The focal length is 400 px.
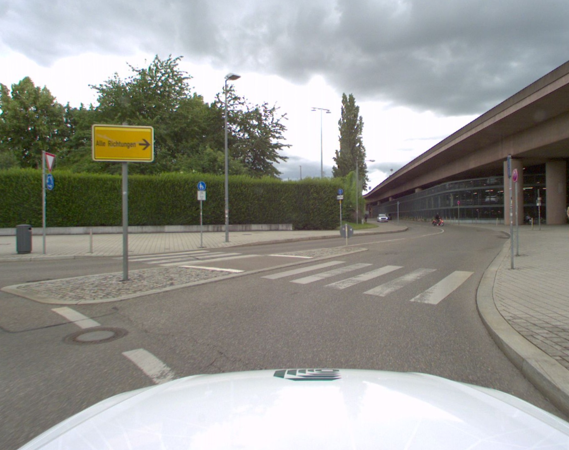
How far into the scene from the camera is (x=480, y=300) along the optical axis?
268 inches

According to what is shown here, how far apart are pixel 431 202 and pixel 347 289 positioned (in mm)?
71159

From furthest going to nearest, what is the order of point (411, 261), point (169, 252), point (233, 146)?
point (233, 146)
point (169, 252)
point (411, 261)

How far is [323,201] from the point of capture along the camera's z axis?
31.4m

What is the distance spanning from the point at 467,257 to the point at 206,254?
370 inches

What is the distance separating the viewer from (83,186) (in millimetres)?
26486

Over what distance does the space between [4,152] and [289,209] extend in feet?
85.4

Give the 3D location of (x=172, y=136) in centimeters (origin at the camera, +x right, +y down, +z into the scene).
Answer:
(-937, -735, 3417)

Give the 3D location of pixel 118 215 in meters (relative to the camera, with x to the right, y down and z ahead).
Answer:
(-11.00, -0.63, 27.17)

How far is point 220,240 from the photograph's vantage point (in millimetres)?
21184

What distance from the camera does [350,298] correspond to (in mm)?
7230

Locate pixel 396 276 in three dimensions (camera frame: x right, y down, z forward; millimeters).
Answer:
(2714, 1220, 9640)

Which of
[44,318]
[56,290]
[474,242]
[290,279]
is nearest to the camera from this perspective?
[44,318]

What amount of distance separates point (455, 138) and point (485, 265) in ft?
146

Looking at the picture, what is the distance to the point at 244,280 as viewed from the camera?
9.41m

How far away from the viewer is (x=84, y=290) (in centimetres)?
833

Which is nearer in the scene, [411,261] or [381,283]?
[381,283]

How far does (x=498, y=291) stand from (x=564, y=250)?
9.04 metres

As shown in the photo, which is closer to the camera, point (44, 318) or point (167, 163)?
point (44, 318)

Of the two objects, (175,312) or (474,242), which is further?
(474,242)

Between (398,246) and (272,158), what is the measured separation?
1988 cm

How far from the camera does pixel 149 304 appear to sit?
6951mm

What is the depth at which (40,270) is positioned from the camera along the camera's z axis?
11.8 m
